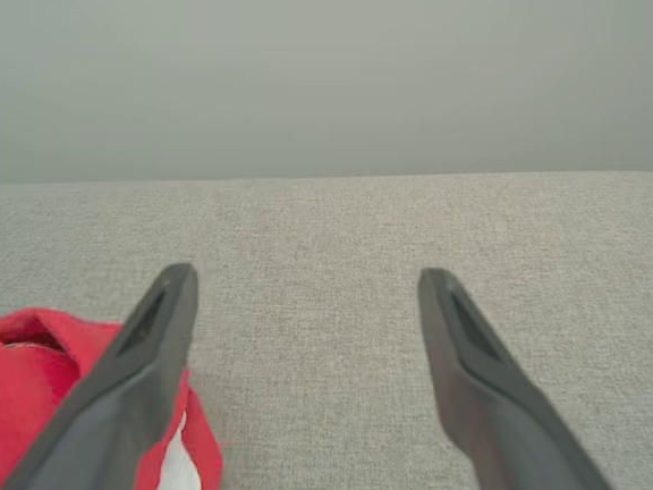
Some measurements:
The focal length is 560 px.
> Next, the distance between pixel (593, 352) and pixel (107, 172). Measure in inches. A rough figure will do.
24 in
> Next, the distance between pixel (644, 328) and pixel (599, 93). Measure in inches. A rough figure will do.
14 in
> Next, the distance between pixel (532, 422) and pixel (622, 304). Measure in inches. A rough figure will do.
11 in
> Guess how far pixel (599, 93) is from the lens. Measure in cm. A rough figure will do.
58 cm
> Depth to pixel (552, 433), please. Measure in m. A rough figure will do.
0.08 m
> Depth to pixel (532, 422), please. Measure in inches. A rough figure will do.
3 in
